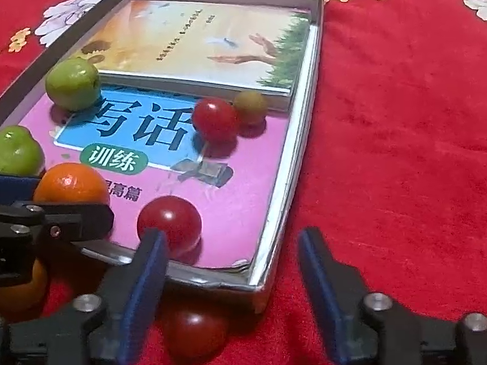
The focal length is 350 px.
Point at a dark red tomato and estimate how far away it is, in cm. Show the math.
Location: (169, 214)
Opposite edges: (144, 207), (198, 240)
Span in pixels = √((198 − 144)² + (240 − 207)²) = 63 px
Actual span ≈ 3.0 cm
Depth = focal length × actual span / span in pixels = 350 × 3.0 / 63 = 16.7 cm
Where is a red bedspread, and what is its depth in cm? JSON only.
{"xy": [463, 171], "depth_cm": 19.2}
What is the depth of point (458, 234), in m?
0.165
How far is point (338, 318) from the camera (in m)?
0.071
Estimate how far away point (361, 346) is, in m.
0.063
